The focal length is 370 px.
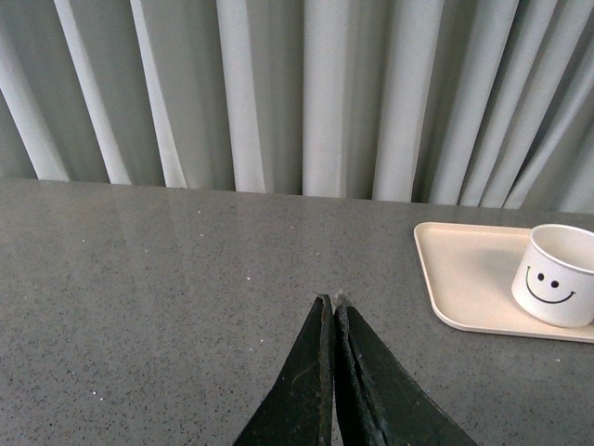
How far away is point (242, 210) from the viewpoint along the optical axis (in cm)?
64.3

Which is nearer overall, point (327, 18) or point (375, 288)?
point (375, 288)

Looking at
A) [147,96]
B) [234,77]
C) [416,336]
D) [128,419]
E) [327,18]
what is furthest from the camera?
[147,96]

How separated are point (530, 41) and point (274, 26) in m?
0.360

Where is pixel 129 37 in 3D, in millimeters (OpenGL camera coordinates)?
(-267, 305, -587)

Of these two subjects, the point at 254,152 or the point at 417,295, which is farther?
the point at 254,152

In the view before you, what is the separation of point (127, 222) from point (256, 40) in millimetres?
351

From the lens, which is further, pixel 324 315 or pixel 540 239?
pixel 540 239

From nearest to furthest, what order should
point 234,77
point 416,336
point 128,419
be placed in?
1. point 128,419
2. point 416,336
3. point 234,77

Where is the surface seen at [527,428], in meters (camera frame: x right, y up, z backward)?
(0.199, -0.173, -0.316)

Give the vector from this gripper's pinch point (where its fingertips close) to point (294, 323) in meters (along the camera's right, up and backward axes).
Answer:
(-0.011, -0.086, -0.314)

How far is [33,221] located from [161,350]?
39.4 centimetres

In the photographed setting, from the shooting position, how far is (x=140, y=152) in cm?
71.0

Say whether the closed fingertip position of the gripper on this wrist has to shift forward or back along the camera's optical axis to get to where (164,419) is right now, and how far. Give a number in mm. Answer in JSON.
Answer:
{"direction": "forward", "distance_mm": 216}

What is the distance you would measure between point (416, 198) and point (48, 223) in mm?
648

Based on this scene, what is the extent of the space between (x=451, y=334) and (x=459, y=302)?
5.8 cm

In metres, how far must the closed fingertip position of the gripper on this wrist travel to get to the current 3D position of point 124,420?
0.303

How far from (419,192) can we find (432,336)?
0.369 m

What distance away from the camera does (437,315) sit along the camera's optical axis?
0.420 metres

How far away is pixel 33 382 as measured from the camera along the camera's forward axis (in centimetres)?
34.8

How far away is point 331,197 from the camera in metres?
0.691

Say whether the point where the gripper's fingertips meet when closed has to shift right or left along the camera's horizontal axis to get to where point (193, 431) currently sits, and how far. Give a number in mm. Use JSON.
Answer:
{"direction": "left", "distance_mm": 95}

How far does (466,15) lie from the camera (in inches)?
20.54

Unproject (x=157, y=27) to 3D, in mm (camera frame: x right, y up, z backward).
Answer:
(-203, 293, -536)

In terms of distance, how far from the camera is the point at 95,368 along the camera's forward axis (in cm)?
36.2

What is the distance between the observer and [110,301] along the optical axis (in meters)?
0.444

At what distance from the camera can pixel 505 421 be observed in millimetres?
321
